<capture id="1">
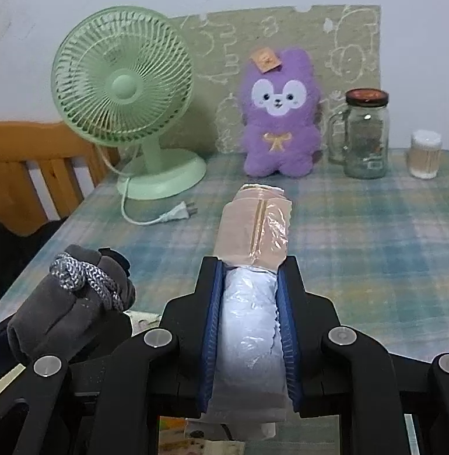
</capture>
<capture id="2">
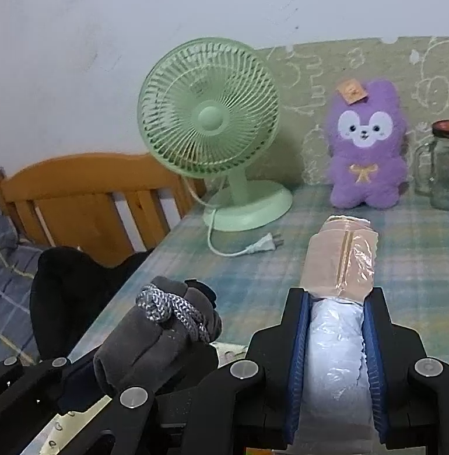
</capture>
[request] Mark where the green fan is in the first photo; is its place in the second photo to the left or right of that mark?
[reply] right
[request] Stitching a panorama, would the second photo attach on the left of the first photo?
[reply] yes
